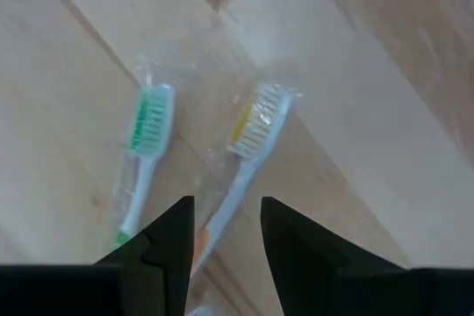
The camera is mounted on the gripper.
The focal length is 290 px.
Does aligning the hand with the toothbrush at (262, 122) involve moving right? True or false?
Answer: True
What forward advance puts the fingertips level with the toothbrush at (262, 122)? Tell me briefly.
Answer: Approx. 1.6 centimetres.
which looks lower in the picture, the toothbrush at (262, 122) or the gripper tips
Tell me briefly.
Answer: In the picture, the gripper tips appear lower than the toothbrush at (262, 122).
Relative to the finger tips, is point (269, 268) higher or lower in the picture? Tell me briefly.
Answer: In the picture, point (269, 268) appears lower than the finger tips.
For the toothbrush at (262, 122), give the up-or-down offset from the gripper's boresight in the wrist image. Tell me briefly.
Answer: Looks like 3.0 centimetres up.
